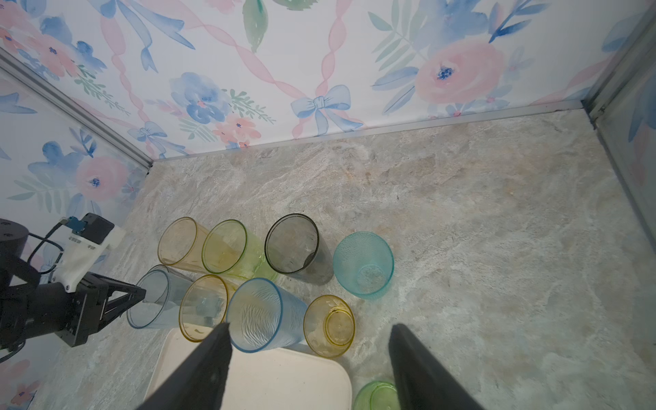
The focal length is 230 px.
sensor-to-spot at pixel (418, 33) distance: 39.8 cm.
the spot at pixel (397, 249) range from camera: 41.4 cm.
larger camera distance the spot at pixel (539, 79) or the spot at pixel (233, 186): The spot at pixel (233, 186).
the spot at pixel (457, 331) ↔ the spot at pixel (539, 79) distance: 45.5 cm.
the spot at pixel (516, 87) depth value: 44.6 cm.
